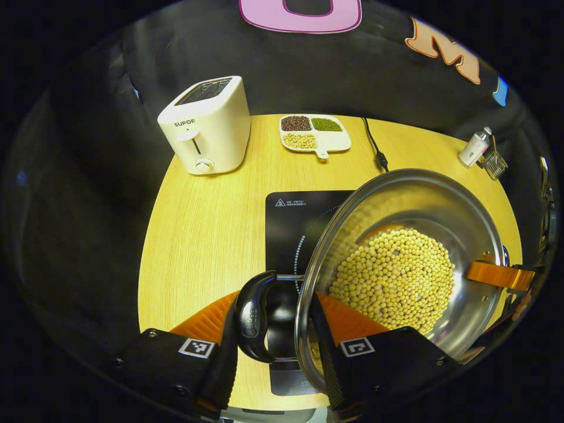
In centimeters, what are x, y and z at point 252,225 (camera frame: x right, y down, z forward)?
(-4.7, 2.5, 29.2)

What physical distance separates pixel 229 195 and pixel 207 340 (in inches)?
11.29

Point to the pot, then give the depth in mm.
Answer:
[400, 264], 180 mm

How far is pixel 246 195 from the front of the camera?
1.068ft

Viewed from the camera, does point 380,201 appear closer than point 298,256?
Yes

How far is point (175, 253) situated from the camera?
0.269 m

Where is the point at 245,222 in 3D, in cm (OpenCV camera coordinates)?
(-5.9, 2.1, 29.5)

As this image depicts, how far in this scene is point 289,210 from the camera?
278mm

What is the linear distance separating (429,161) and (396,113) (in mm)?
256

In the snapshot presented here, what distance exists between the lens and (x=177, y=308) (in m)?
0.217

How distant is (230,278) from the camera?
0.246 metres

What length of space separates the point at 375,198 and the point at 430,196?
8.6cm

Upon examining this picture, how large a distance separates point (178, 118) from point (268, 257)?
268 mm

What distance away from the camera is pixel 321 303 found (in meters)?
0.113

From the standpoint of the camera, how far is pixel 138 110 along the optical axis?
395mm

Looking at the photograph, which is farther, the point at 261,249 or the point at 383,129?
the point at 383,129

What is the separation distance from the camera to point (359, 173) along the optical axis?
0.345 m

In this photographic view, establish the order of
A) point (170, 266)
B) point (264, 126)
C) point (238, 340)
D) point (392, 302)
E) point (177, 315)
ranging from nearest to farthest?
point (238, 340) < point (392, 302) < point (177, 315) < point (170, 266) < point (264, 126)
